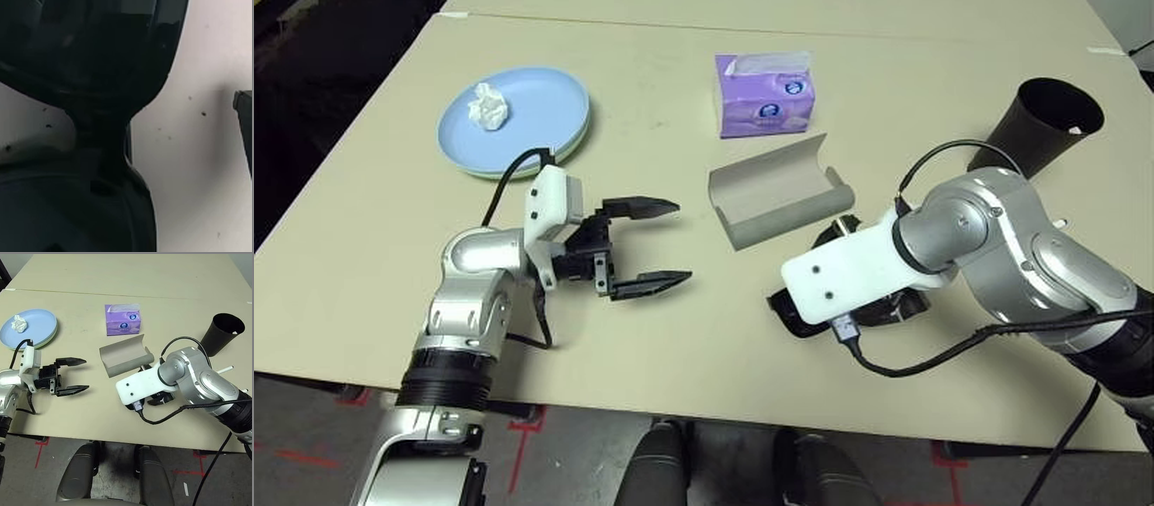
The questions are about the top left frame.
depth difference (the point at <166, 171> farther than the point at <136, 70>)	44 millimeters
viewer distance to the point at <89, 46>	110 millimeters
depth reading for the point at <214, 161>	160 millimeters
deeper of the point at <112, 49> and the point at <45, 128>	the point at <45, 128>
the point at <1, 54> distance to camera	109 millimeters
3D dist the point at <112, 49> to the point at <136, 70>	7 millimeters
